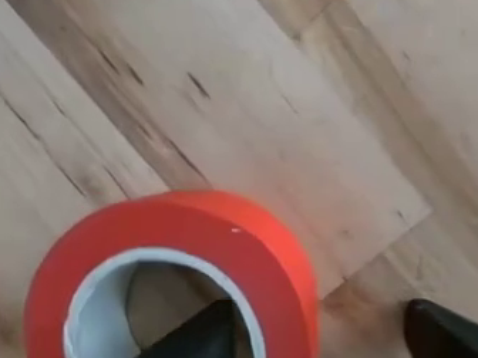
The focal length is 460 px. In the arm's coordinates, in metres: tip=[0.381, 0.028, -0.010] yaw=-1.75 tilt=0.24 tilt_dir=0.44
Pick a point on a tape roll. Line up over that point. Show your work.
Tape roll: pixel (206, 230)
Going straight down, the gripper lands at: (328, 317)
Error right in the picture: about -0.021 m
Error up in the picture: about 0.024 m
Picture right, in the arm's axes = (cos(yaw), sin(yaw)) = (cos(-1.75), sin(-1.75)) = (-0.178, -0.984)
Picture up, in the arm's axes = (-sin(yaw), cos(yaw)) = (0.984, -0.178)
Move = error right * picture right + error up * picture up = -0.021 * (-0.178, -0.984) + 0.024 * (0.984, -0.178) = (0.027, 0.016) m
Target = tip + move = (0.381, 0.028) + (0.027, 0.016) = (0.408, 0.044) m
Distance to move = sqrt(0.027^2 + 0.016^2) = 0.031 m
Lined up before moving (within 0.02 m)? 0.031 >= 0.02, so no
